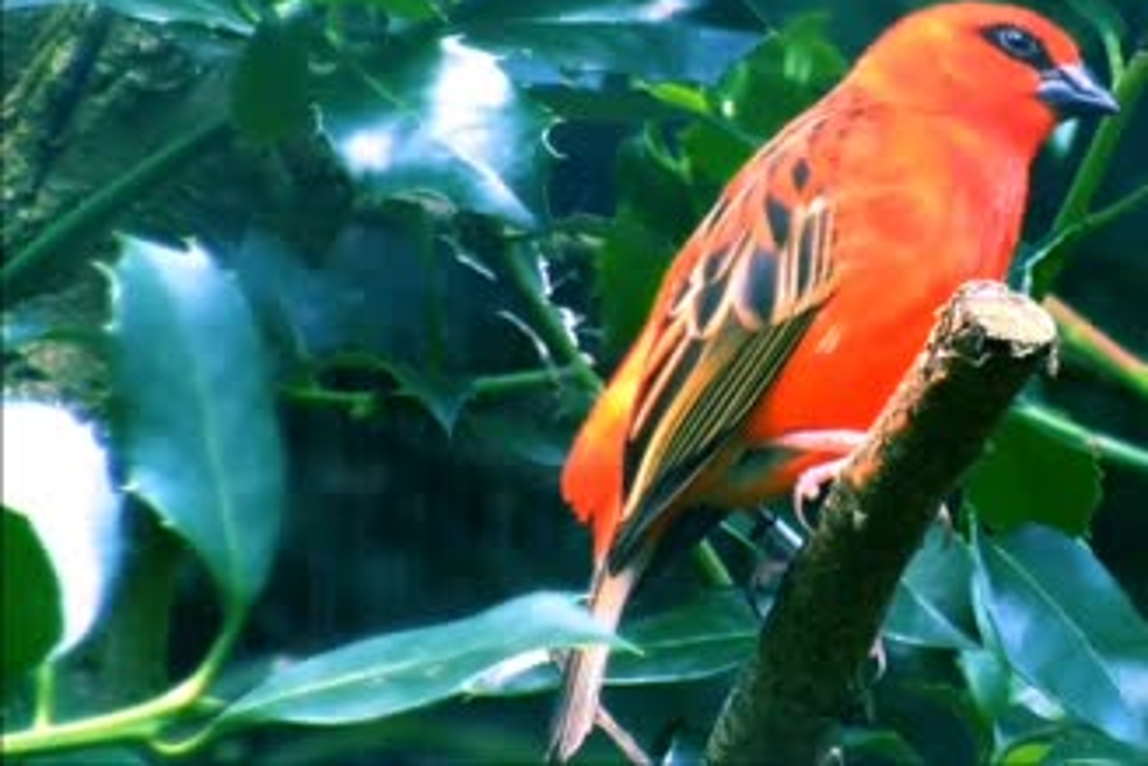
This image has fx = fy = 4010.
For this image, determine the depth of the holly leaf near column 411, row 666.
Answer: 53.3 cm
